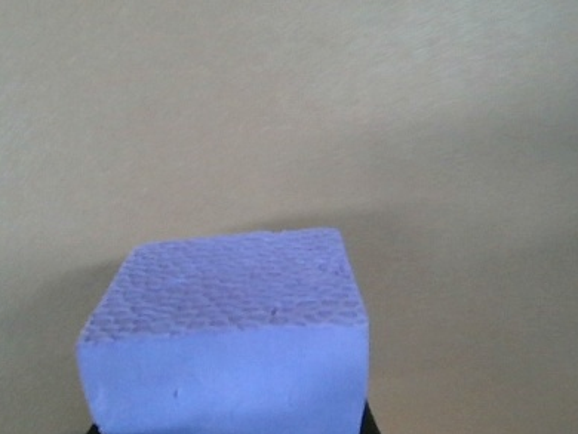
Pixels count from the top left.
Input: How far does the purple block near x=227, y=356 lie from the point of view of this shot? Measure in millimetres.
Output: 116
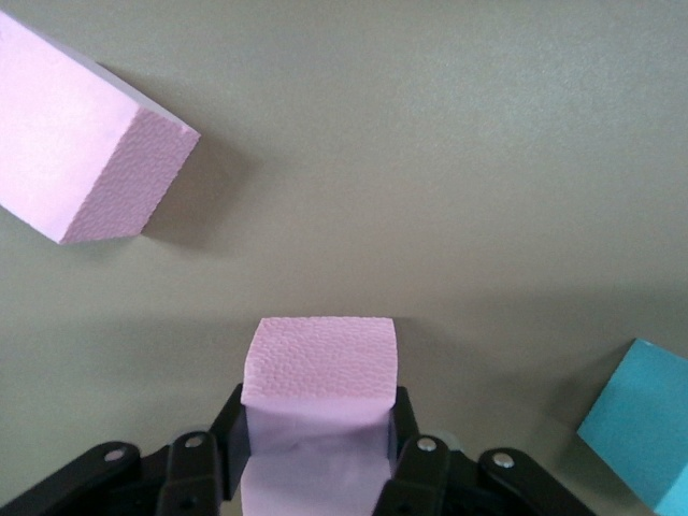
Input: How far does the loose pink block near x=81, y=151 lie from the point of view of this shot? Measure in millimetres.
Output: 142
